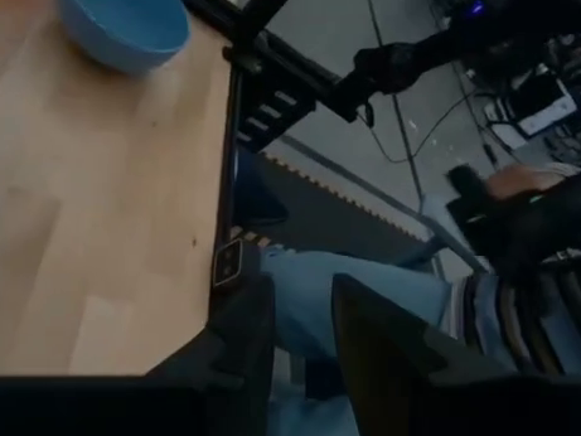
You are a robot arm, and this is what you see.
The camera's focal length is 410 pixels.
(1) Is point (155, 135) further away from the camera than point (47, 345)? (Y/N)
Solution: Y
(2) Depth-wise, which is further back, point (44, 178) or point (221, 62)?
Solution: point (221, 62)
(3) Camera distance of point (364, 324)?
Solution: ~8.1 centimeters
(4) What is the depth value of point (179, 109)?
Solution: ~53.8 centimeters
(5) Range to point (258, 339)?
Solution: ~7.1 centimeters
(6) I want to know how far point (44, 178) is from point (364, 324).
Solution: ~38.1 centimeters
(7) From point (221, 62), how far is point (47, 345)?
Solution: ~50.0 centimeters
